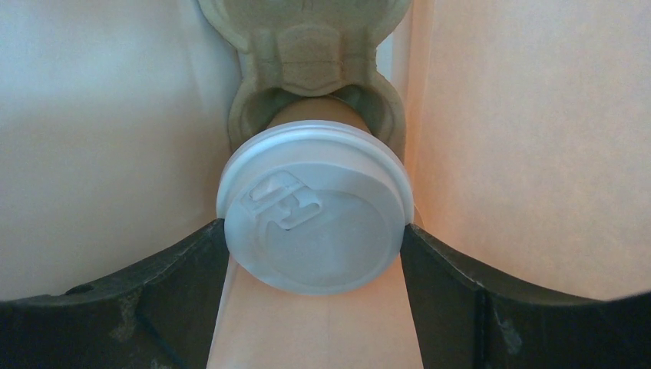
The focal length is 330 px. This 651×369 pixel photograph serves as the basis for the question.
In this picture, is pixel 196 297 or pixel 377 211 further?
pixel 377 211

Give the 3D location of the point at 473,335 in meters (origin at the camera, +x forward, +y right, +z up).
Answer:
(0.079, 0.036, -0.035)

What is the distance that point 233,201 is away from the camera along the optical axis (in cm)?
13.1

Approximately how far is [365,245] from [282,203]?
39 millimetres

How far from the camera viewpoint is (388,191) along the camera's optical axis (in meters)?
0.13

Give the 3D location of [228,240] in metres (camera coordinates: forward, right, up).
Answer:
(0.140, -0.039, -0.022)

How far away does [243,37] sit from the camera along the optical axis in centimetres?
17.9

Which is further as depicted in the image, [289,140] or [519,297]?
[289,140]

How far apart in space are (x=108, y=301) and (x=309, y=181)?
7.6 cm

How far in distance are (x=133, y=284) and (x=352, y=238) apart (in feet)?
0.27

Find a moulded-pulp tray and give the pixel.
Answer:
(312, 46)

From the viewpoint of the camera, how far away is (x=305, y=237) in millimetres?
139

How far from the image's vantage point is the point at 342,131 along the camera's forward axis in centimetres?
12.8

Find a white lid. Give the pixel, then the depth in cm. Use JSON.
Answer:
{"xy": [315, 211], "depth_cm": 13.2}

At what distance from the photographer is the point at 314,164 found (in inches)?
4.79

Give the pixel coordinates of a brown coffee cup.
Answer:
(316, 114)

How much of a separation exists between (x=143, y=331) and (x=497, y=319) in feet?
0.26

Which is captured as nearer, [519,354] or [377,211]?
[519,354]

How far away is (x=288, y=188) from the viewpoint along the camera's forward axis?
127 mm

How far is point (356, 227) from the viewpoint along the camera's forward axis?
135 mm
